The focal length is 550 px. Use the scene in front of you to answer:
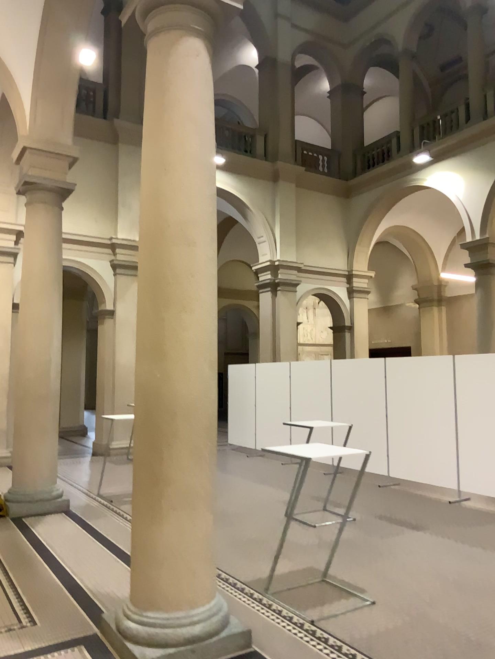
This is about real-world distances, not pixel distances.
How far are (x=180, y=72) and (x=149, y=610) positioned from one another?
11.1 feet

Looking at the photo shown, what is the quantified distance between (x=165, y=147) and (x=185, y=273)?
2.78ft

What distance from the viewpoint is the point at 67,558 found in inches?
192

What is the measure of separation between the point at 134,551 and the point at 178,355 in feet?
4.04

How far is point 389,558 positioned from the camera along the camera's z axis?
190 inches

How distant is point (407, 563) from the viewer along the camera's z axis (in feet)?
15.4

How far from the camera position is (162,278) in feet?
11.2

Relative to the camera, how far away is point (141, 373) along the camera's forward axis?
3.45 meters

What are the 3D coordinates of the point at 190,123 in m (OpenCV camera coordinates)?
(-0.36, -1.28, 3.52)

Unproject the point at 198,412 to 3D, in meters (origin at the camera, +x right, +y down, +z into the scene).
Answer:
(-0.29, 0.55, 3.37)

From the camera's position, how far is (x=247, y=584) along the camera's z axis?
4.30m

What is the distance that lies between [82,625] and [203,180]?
9.94 feet

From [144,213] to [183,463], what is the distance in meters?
1.60

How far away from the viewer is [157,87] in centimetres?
366

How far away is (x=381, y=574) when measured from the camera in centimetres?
448

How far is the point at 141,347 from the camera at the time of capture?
347 centimetres

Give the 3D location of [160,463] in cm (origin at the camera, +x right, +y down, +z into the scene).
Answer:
(-52, 85, 332)
